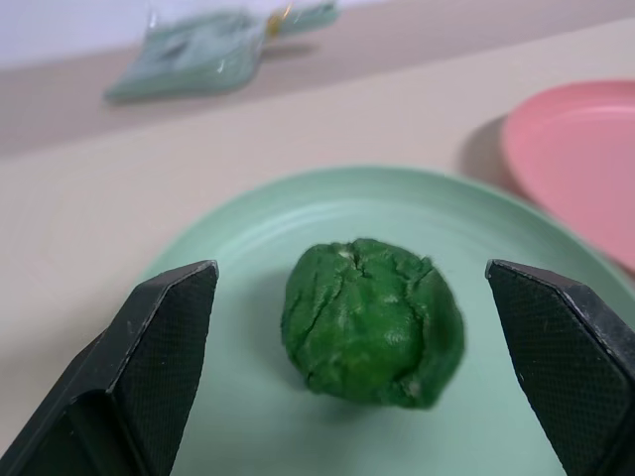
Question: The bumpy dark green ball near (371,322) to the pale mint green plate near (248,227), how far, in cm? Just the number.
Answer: 10.0

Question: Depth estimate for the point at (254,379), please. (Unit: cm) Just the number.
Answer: 14.1

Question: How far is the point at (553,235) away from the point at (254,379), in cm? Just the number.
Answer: 13.7

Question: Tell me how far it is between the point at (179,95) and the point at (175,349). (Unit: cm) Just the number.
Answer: 31.4

